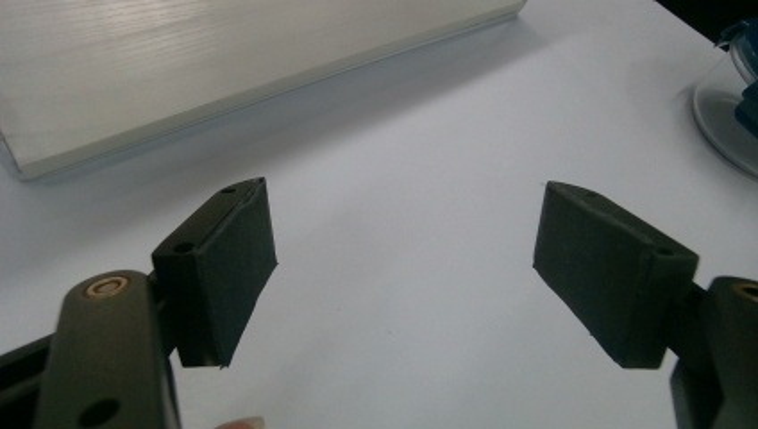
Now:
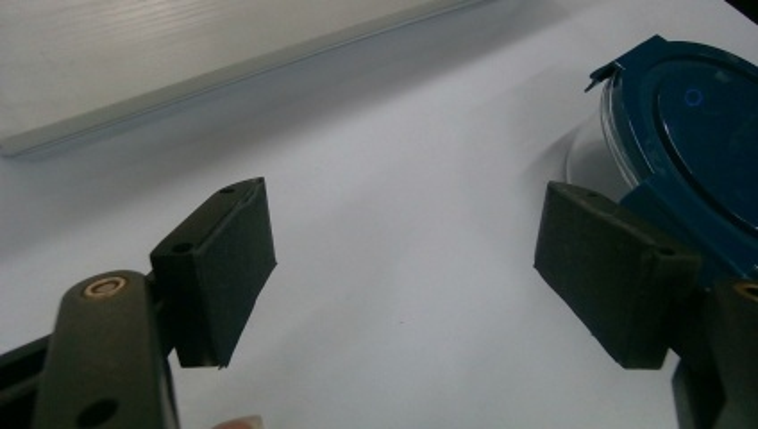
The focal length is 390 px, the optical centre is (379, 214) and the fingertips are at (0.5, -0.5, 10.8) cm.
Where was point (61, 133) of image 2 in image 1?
[76, 158]
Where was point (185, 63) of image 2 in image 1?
[190, 93]
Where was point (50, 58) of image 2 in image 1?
[67, 91]
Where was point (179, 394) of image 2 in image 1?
[181, 395]
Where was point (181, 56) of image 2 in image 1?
[187, 87]
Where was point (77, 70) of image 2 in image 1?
[91, 102]
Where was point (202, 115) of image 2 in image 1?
[207, 140]
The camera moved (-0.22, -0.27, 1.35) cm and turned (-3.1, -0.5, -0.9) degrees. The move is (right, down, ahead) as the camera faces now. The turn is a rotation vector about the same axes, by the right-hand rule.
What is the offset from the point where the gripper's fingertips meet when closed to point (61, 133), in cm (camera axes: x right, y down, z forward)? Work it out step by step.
Match in image 1: (76, 158)
Lens distortion: small
Corrected for the turn = (76, 158) rotated by (3.1, 0.5, 0.9) degrees = (80, 132)
Disparity in x = 80 - 61 = 19 px
Pixels from centre = 80 - 379 = -299 px
Depth = (focal length * move right - pixels from centre * move ahead) / disparity = (390 * (-0.22) - (-299) * 1.35) / 19 = (-85.8 - (-403.65)) / 19 = 317.85 / 19 = 16.7 cm
Right of the camera: about -13.8 cm
Down from the camera: about -3.6 cm
Offset = (right, down, depth) - fingertips = (-13.8, -3.6, 16.7) - (0.5, -0.5, 10.8) = (-14.3, -3.1, 5.9) cm
Would closing now pinch that exact spot? no
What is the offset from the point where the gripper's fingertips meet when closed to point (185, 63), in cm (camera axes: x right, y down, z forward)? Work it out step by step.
Match in image 1: (190, 93)
Lens distortion: small
Corrected for the turn = (190, 93) rotated by (3.1, 0.5, 0.9) degrees = (193, 67)
Disparity in x = 193 - 185 = 8 px, too small to triangulate
Estimated depth: about 19.8 cm
Right of the camera: about -10.0 cm
Down from the camera: about -7.8 cm
Offset = (right, down, depth) - fingertips = (-10.0, -7.8, 19.8) - (0.5, -0.5, 10.8) = (-10.5, -7.3, 9.0) cm
Would closing now pinch that exact spot? no
